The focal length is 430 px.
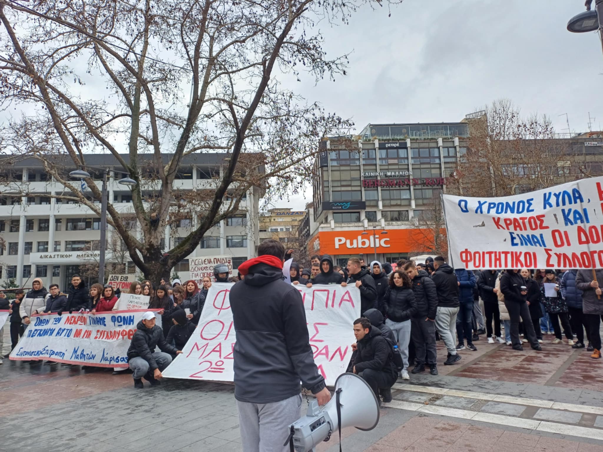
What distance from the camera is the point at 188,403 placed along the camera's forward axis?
5898mm

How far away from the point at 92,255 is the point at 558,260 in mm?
43141

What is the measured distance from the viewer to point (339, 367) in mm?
6066

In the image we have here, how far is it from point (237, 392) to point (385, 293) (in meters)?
4.73

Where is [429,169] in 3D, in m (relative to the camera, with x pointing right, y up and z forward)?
(17.44, 7.78, 58.22)

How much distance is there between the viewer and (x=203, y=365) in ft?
22.2

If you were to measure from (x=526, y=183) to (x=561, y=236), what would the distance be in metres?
17.5

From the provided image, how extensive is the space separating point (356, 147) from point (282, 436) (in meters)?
12.2

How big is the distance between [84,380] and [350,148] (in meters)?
9.00

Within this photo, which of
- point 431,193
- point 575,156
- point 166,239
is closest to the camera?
point 575,156

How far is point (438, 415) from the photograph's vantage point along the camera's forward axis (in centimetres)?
489

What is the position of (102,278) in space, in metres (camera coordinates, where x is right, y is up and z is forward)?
(-6.36, -1.67, 13.62)

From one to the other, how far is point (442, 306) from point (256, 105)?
5969mm

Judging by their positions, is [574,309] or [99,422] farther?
[574,309]

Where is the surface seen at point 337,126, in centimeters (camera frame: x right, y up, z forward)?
(105, 289, 1235)

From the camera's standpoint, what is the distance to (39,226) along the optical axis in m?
50.2

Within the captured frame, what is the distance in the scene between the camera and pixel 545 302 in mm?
9578

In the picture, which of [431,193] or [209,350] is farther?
[431,193]

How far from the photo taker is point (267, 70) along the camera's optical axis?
9.73 m

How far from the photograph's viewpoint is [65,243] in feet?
162

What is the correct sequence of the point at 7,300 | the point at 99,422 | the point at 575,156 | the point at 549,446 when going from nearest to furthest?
the point at 549,446
the point at 99,422
the point at 7,300
the point at 575,156

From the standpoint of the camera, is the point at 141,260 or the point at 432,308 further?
the point at 141,260

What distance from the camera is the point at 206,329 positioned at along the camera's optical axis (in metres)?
7.21
